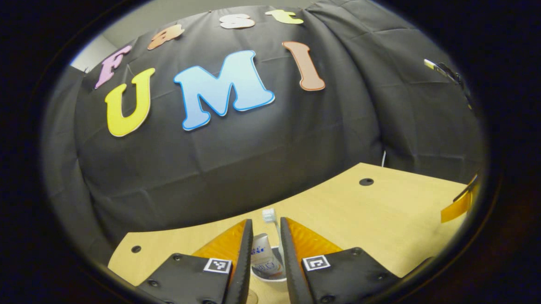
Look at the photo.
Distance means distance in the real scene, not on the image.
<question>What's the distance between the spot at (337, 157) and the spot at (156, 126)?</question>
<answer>Just about 33 in.</answer>
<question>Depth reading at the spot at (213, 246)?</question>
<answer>I'd estimate 3 in.</answer>
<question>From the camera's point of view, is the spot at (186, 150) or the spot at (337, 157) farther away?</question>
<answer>The spot at (337, 157) is further away.</answer>
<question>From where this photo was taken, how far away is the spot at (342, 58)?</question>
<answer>Its depth is about 26 in.</answer>
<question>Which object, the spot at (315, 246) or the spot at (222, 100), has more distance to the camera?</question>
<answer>The spot at (222, 100) is the farther one.</answer>
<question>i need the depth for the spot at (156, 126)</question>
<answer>It's about 19 in away.</answer>
